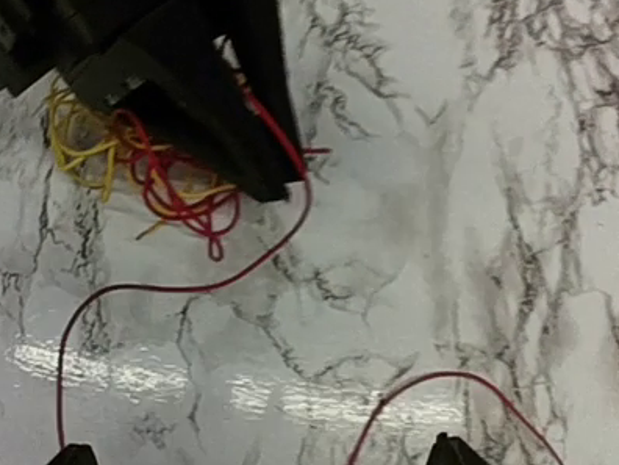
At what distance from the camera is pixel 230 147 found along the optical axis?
163 mm

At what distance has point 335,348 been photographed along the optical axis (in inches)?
8.86

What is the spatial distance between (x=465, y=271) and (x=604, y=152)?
0.121 m

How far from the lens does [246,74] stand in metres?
0.163

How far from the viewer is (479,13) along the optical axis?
28.6 cm

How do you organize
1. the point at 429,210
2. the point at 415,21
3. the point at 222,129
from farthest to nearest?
1. the point at 415,21
2. the point at 429,210
3. the point at 222,129

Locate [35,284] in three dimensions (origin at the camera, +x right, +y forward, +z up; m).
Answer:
(-0.116, 0.208, -0.023)

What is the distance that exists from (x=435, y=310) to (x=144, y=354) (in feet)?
0.418

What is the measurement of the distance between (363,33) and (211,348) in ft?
0.567

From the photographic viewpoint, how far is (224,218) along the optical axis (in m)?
0.230

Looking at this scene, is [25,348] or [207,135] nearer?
[207,135]

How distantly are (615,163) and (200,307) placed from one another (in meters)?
0.241

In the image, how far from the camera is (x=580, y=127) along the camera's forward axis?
27.9cm

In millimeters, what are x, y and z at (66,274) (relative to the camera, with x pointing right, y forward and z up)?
(-102, 211, -19)

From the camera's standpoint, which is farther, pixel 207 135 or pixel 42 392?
pixel 42 392

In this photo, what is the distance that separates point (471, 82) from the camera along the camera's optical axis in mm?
271

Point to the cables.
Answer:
(136, 165)

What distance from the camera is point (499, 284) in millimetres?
246
